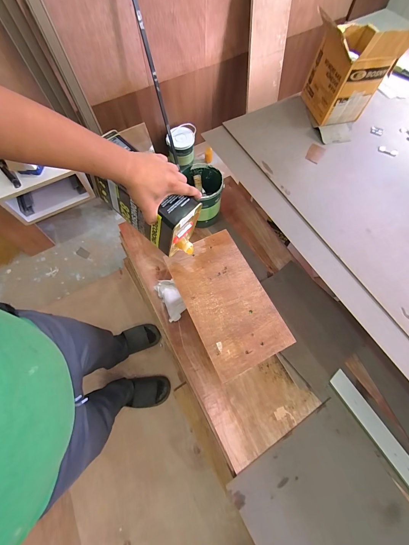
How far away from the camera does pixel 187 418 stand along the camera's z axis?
1.12 meters

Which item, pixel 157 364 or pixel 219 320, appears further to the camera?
pixel 157 364

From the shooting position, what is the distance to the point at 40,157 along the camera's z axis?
33.2 centimetres

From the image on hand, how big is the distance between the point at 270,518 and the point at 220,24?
1.91m

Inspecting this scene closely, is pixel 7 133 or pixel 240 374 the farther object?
pixel 240 374

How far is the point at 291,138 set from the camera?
3.005 feet

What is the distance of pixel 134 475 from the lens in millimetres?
1057

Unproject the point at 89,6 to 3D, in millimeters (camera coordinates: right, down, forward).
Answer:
(-448, -1041, 871)

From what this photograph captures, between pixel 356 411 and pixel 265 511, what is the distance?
39.4cm

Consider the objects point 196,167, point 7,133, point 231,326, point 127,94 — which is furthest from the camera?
point 127,94

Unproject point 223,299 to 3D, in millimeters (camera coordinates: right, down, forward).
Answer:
(48, 63, 639)

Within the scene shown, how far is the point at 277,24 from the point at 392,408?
5.619 feet

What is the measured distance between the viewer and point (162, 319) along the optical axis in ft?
3.17

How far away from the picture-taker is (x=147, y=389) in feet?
3.69

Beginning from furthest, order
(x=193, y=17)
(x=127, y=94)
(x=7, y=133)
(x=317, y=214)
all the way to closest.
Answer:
(x=127, y=94)
(x=193, y=17)
(x=317, y=214)
(x=7, y=133)

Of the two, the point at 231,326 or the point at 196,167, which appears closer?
the point at 231,326

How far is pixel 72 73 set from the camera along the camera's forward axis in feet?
3.41

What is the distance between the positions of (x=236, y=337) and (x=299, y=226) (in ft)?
1.46

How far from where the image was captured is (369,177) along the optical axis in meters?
0.85

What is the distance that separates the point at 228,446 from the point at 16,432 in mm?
728

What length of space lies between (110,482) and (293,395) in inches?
31.29

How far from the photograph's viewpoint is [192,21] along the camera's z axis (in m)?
1.05

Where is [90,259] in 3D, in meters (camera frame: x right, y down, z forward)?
(-0.650, -0.087, 1.395)
